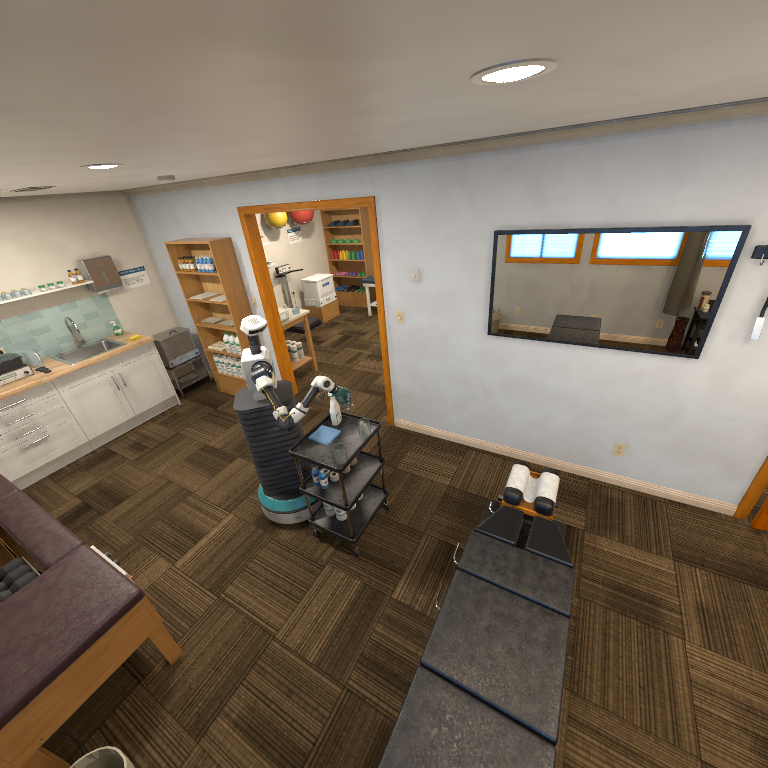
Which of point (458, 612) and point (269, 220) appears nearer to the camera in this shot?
point (458, 612)

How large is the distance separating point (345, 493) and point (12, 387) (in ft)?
10.587

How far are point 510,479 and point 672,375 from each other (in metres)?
1.220

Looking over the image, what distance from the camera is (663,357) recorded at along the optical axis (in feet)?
7.162

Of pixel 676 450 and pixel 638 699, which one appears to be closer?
pixel 638 699

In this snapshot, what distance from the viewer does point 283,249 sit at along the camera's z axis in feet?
20.049

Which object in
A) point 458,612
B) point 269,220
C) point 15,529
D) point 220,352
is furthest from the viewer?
point 269,220

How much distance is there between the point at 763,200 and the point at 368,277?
5.359 metres

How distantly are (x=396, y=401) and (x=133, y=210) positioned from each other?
12.398 ft

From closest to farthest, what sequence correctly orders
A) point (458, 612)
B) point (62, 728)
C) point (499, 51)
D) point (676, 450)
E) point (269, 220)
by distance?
point (499, 51), point (458, 612), point (62, 728), point (676, 450), point (269, 220)

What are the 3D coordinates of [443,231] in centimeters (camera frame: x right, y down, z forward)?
(42.0, -107.5, 247.8)

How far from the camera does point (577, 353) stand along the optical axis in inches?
95.35

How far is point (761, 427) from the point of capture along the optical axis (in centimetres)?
210.5

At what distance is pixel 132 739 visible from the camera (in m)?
1.665

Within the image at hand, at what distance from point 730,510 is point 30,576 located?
13.843ft

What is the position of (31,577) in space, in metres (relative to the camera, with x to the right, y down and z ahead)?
(-1.802, 0.989, 1.797)

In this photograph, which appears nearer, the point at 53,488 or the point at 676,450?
the point at 676,450

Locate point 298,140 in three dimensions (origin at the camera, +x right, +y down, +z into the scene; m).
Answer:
(-0.349, -0.995, 1.436)

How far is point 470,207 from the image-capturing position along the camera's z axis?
232.0 centimetres

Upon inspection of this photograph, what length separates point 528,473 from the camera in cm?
219.0

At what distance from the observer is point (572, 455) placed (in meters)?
2.805

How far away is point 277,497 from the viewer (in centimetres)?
258.0

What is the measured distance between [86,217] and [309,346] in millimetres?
2675
